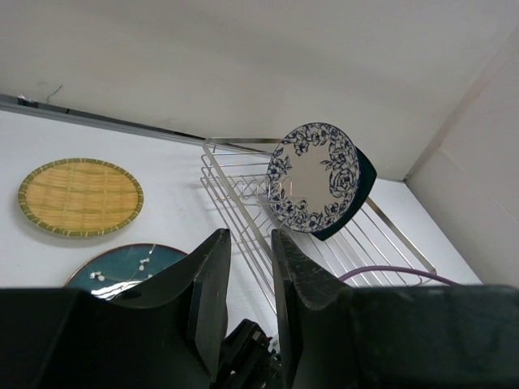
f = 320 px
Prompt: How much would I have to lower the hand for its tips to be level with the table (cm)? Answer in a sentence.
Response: I'd estimate 33.2 cm.

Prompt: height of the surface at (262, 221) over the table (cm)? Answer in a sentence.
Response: It's 0.0 cm up.

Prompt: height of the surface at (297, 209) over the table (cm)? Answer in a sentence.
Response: It's 5.5 cm up.

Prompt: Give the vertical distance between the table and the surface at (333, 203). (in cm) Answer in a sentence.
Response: Its height is 11.8 cm.

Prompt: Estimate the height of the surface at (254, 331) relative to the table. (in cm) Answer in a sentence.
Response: Its height is 12.9 cm.

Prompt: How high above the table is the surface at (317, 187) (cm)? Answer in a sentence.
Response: Its height is 11.2 cm.

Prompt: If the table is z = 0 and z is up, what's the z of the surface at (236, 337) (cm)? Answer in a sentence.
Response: Its height is 12.0 cm.

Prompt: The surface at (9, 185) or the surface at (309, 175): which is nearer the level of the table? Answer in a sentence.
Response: The surface at (9, 185) is lower.

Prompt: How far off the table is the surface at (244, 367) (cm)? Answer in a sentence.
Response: It's 11.7 cm up.

